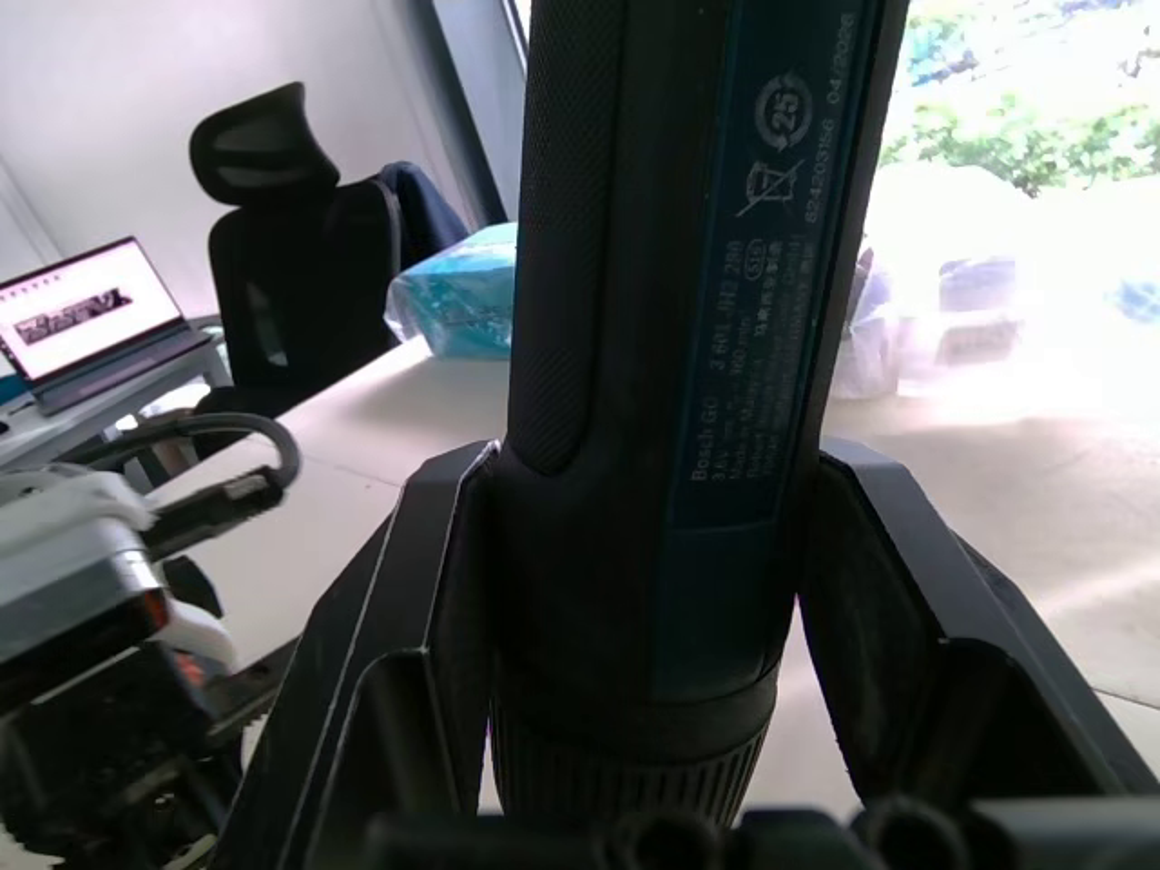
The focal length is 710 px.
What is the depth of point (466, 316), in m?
0.662
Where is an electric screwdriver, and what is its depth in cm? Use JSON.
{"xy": [702, 135], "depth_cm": 5.8}
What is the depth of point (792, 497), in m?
0.073
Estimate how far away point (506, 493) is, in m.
0.079
